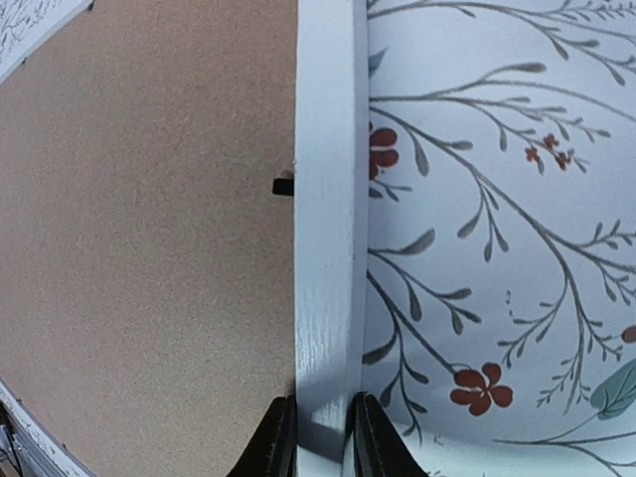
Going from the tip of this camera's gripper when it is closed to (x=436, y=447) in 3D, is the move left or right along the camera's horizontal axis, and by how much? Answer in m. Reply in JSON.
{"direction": "right", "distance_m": 0.036}

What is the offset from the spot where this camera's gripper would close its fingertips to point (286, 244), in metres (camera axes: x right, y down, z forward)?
(-0.011, -0.050, 0.004)

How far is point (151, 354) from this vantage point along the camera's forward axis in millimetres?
124

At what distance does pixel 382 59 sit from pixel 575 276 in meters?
0.08

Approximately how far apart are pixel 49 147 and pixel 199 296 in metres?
0.13

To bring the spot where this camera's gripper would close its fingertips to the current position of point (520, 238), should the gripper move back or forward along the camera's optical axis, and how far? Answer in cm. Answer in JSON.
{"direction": "back", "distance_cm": 1.7}

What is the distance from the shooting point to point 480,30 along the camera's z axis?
73 mm

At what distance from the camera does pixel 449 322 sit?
0.09 metres

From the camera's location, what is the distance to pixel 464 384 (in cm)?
8.5

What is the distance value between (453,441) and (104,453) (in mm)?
213

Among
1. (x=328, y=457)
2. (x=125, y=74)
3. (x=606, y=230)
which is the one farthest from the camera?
(x=125, y=74)

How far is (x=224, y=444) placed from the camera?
11.7 centimetres

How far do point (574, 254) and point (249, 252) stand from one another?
0.09 m

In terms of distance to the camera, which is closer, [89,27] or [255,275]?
[255,275]

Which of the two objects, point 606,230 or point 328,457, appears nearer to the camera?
point 606,230

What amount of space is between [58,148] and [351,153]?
0.15 meters

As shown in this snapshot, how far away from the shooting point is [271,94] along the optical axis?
0.09 m

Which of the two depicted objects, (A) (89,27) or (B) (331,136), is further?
(A) (89,27)

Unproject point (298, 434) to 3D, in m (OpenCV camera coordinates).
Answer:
(-0.005, 0.047, 0.071)

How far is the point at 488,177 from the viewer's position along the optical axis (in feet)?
0.26

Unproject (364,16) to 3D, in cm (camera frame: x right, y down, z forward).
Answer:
(1.3, -6.3, 8.2)

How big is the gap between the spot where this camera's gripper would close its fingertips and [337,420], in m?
0.007

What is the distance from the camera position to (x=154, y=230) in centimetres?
11.5

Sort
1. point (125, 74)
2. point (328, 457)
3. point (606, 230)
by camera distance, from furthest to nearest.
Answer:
point (125, 74)
point (328, 457)
point (606, 230)

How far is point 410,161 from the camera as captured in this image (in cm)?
8.5

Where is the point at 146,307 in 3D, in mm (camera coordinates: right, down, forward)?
(-69, 28, 121)
